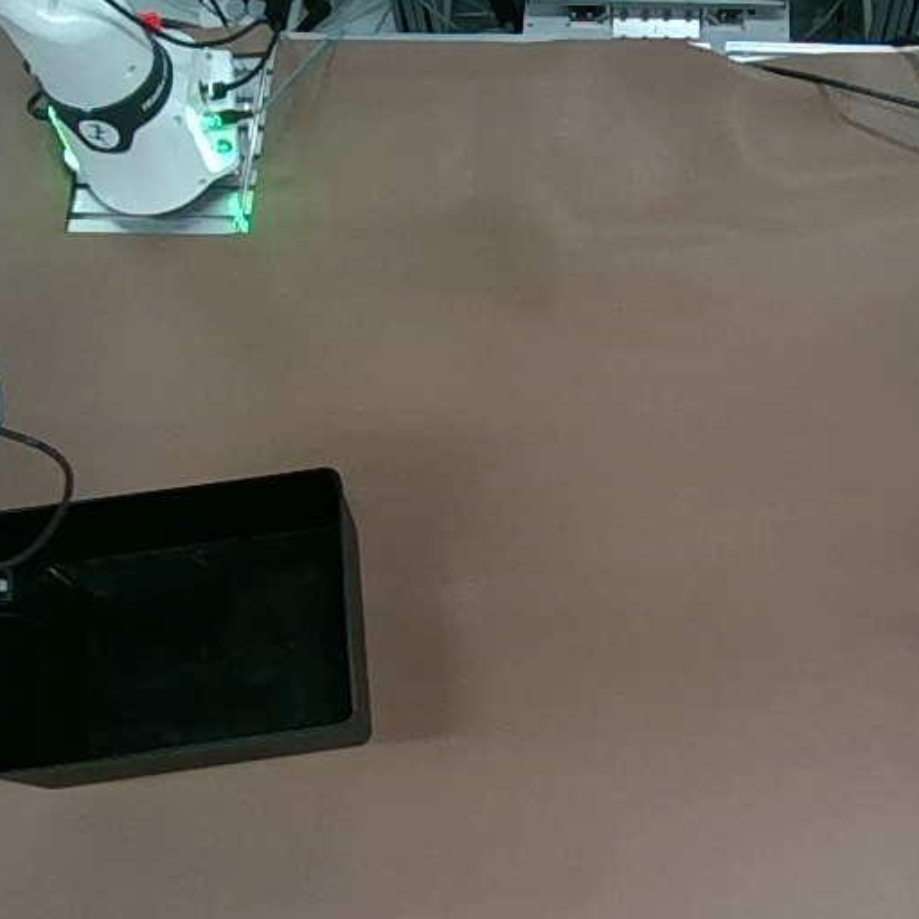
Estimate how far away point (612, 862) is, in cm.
104.2
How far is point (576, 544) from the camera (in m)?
1.14
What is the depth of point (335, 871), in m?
1.04
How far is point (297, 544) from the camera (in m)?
1.14
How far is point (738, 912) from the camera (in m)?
1.03
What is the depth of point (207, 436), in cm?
118.4
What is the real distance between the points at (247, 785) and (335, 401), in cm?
39.6
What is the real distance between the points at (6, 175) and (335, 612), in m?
0.64
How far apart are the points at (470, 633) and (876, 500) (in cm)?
42.0
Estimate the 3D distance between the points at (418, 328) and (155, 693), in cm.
45.4
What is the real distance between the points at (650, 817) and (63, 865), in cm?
52.4
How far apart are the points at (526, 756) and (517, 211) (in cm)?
59.1
